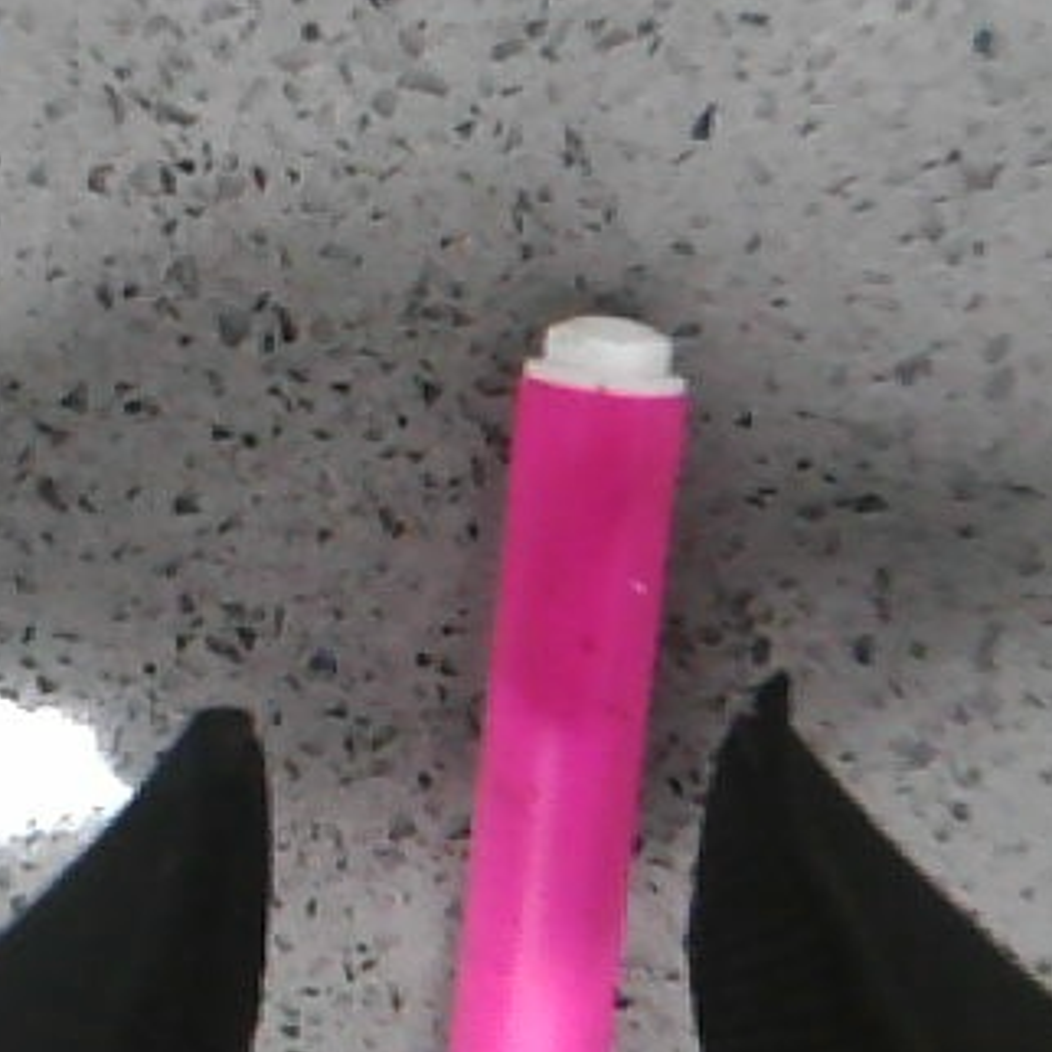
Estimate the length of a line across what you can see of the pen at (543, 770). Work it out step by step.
Physical size: about 1.5 cm
Endpoints: (483, 764), (642, 781)
Size in pixels = sqrt((642 - 483)^2 + (781 - 764)^2) = 160 px
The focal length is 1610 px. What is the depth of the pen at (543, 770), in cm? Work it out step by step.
Distance = focal length * physical size / size in pixels = 1610 * 1.5 / 160 = 15.1 cm
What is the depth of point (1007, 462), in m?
0.166
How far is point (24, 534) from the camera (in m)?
0.155
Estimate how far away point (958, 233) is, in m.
0.163
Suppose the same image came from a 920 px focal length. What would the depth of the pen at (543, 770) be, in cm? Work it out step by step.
Distance = focal length * physical size / size in pixels = 920 * 1.5 / 160 = 8.6 cm
